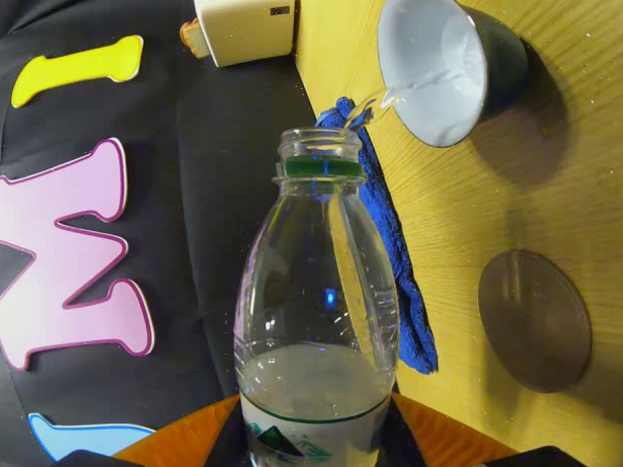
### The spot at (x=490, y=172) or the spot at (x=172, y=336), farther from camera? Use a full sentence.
Of the spot at (x=490, y=172) and the spot at (x=172, y=336), the more distant from the viewpoint is the spot at (x=172, y=336).

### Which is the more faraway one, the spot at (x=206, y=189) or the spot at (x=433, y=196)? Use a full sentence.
Between the spot at (x=206, y=189) and the spot at (x=433, y=196), the more distant from the lens is the spot at (x=206, y=189).

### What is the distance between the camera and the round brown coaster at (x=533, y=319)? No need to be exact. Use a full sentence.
Along the camera's viewing axis, the round brown coaster at (x=533, y=319) is 15 centimeters out.

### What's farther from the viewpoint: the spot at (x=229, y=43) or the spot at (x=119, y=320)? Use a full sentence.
In terms of distance to the camera, between the spot at (x=229, y=43) and the spot at (x=119, y=320) the larger belongs to the spot at (x=229, y=43).

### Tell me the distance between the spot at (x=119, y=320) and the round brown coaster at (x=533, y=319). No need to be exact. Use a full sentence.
distance from the spot at (x=119, y=320) to the round brown coaster at (x=533, y=319) is roughly 44 centimeters

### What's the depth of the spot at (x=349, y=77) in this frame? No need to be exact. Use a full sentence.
Along the camera's viewing axis, the spot at (x=349, y=77) is 36 centimeters out.

